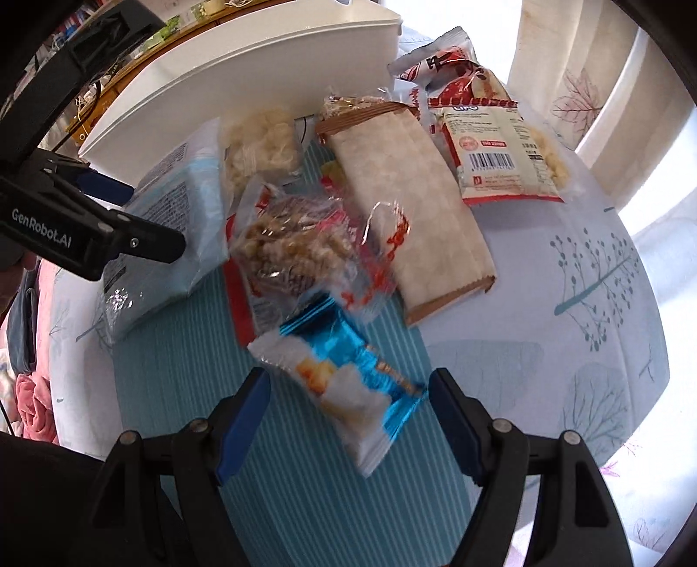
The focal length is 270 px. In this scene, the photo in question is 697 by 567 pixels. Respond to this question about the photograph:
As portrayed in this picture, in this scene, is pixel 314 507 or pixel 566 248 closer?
pixel 314 507

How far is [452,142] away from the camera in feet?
0.416

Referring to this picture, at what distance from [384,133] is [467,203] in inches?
2.45

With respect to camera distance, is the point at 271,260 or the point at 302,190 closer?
the point at 271,260

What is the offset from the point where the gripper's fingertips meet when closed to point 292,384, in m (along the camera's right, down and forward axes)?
(-0.032, 0.009, 0.008)

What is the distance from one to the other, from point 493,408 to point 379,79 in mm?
249

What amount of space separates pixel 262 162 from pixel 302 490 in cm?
20.2

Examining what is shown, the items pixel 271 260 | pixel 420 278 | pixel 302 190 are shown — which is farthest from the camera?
pixel 302 190

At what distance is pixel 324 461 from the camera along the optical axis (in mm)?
124

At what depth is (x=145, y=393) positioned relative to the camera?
0.468ft

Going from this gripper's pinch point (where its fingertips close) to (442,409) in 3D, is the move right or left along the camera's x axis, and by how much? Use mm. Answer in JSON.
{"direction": "right", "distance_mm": 37}

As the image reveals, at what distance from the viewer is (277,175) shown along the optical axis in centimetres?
15.5

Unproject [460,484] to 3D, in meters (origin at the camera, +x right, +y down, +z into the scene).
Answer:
(0.061, 0.101, 0.111)

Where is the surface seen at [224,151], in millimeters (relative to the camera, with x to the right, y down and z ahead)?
(-85, -101, 146)

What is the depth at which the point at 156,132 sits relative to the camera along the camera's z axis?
152 mm

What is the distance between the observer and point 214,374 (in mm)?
142

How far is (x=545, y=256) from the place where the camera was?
14.2cm

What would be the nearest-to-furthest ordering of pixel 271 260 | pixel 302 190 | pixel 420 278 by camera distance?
1. pixel 271 260
2. pixel 420 278
3. pixel 302 190

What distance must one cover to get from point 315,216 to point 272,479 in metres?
0.142

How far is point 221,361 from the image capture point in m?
0.144

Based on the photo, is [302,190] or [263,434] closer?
[263,434]

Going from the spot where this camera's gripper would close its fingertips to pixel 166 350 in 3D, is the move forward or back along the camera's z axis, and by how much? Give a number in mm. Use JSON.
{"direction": "forward", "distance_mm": 21}

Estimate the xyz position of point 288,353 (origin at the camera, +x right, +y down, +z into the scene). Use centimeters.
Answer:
(-2.6, 2.2, 10.9)

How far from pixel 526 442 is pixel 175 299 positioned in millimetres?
199

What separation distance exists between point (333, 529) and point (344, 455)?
2.00 inches

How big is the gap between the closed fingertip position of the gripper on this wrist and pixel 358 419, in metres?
0.026

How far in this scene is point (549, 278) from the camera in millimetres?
137
